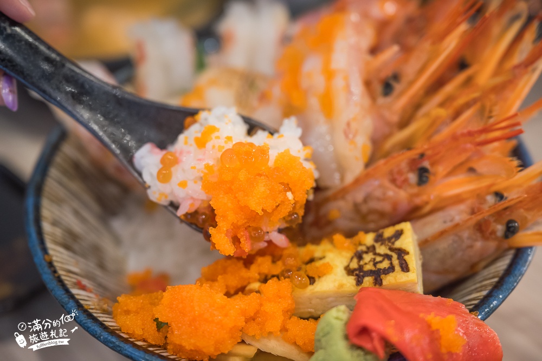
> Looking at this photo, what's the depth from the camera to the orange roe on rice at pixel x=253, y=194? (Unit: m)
0.133 m
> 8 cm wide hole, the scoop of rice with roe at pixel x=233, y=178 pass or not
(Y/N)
Y
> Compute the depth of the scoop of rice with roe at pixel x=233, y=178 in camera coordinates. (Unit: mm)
136 mm
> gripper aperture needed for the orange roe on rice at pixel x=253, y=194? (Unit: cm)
2.9 cm
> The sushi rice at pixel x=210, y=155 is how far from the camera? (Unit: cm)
14.3 cm
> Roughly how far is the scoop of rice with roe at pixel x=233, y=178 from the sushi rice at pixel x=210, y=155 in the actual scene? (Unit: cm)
1.1 cm
